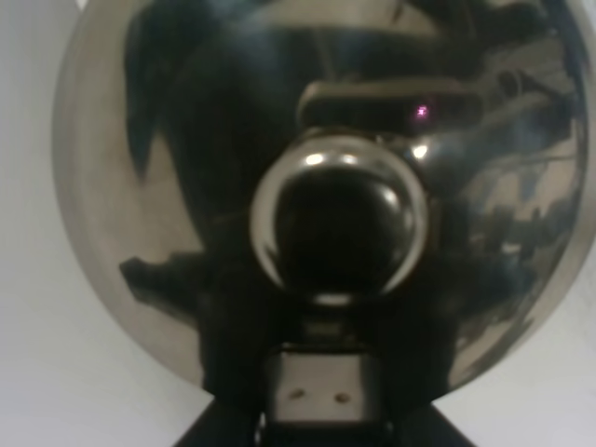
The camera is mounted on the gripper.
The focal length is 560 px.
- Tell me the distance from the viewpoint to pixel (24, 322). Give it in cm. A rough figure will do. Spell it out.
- twenty-eight centimetres
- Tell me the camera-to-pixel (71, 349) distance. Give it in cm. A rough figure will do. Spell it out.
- twenty-nine centimetres
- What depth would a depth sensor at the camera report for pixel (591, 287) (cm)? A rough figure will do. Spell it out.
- nineteen centimetres
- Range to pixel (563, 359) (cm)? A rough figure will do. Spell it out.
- twenty-one centimetres
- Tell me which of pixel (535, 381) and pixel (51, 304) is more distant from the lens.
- pixel (51, 304)
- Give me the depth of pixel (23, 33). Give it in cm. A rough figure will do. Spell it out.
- twenty-seven centimetres
